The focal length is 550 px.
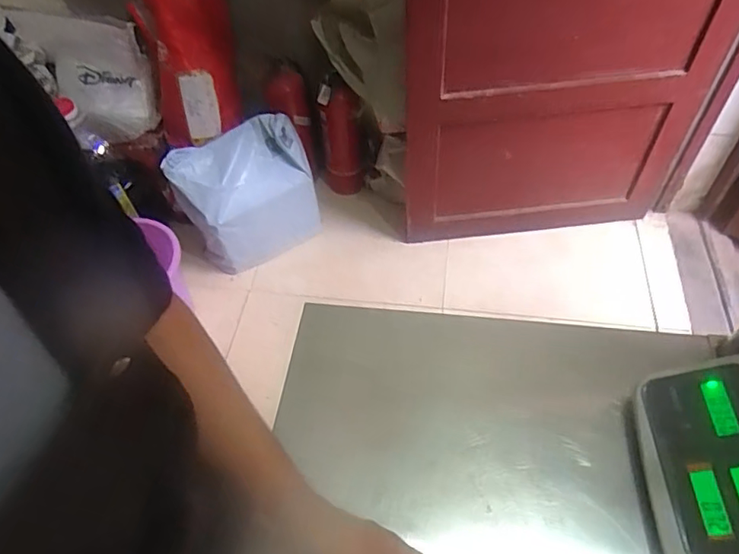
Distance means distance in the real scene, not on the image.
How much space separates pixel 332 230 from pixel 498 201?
1.771ft

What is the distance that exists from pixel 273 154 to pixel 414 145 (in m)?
0.411

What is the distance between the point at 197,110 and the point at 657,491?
1.490m

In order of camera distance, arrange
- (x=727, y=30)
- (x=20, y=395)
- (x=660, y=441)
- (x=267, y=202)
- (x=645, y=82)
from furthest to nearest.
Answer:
(x=267, y=202)
(x=645, y=82)
(x=727, y=30)
(x=660, y=441)
(x=20, y=395)

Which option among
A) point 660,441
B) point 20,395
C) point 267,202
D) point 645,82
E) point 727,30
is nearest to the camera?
point 20,395

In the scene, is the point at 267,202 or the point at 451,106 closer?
the point at 451,106

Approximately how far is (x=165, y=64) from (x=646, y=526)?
1.573m

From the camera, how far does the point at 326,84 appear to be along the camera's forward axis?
1.612 m

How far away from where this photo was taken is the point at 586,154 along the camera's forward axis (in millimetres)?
1559

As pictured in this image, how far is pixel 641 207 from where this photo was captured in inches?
66.28

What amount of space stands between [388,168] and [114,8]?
35.34 inches

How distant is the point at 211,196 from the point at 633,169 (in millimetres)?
1203

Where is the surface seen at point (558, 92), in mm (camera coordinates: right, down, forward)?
(467, -457, 1350)

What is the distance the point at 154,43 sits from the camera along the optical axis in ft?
5.041

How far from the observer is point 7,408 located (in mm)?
234

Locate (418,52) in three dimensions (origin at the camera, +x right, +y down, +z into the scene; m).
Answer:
(0.121, -0.555, 1.351)

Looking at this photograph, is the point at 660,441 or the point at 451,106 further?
the point at 451,106

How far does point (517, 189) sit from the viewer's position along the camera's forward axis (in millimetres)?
1624

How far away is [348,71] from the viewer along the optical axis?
1.538 m

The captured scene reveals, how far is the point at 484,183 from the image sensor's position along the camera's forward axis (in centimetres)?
159.2

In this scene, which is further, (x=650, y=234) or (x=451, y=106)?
(x=650, y=234)

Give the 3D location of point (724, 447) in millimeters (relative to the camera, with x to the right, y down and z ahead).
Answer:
(327, 157, 503)

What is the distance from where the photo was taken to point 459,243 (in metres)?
1.745
